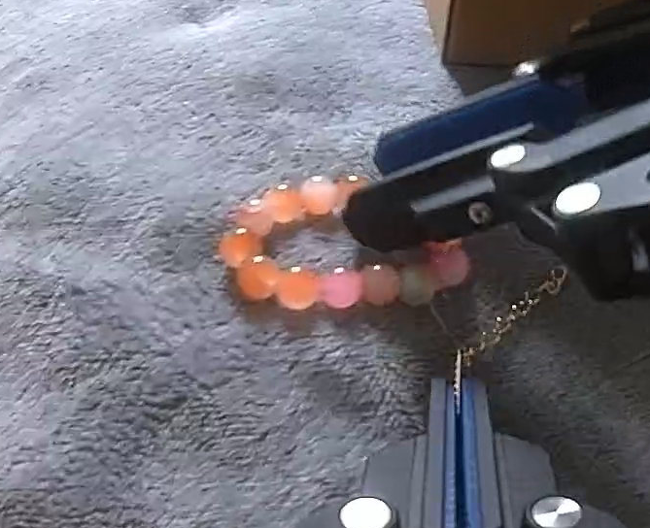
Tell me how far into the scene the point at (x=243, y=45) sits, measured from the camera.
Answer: The depth is 217 millimeters.
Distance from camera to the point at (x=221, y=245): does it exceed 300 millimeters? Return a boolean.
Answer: False
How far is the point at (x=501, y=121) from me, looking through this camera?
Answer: Approximately 141 millimeters.
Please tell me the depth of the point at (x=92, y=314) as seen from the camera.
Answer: I'd say 139 millimeters.
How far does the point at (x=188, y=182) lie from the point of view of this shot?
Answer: 169 millimeters, roughly.
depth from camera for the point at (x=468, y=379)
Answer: The camera is 126 millimeters from the point at (x=468, y=379).
